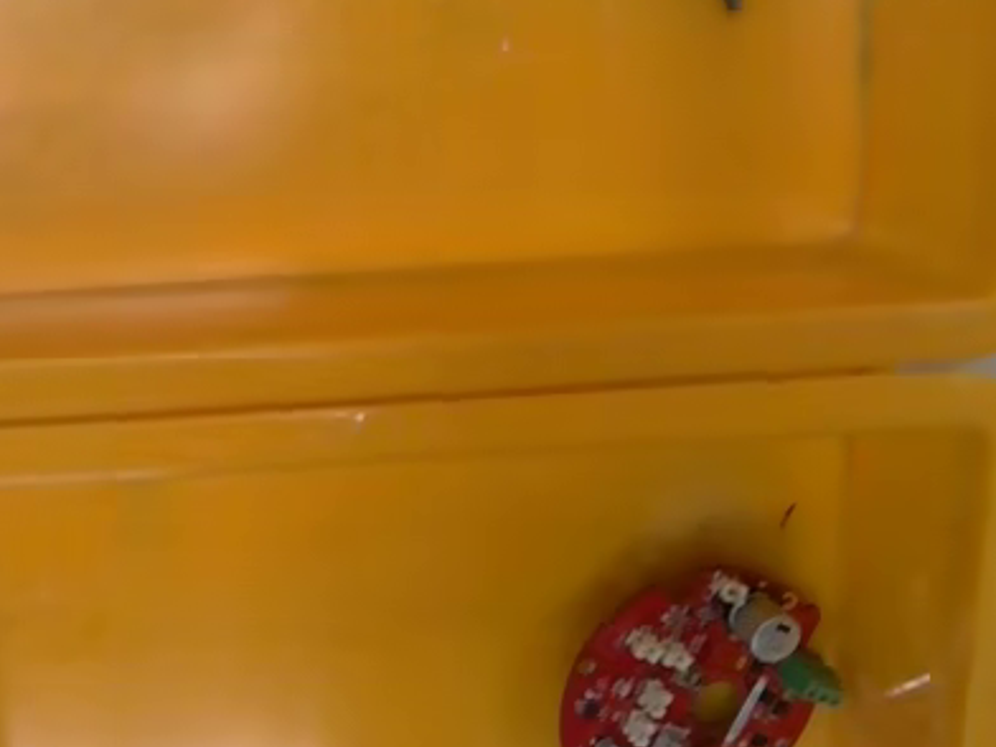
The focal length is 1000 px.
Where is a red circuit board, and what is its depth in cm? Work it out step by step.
Pixel: (697, 679)
Endpoints: (565, 683), (839, 683)
Span in pixels = 839 − 565 = 274 px
Real span ≈ 8.8 cm
Depth = focal length × real span ÷ span in pixels = 1000 × 8.8 ÷ 274 = 32.1 cm
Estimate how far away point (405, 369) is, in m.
0.238
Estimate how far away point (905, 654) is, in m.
0.290
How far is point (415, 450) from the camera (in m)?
0.242
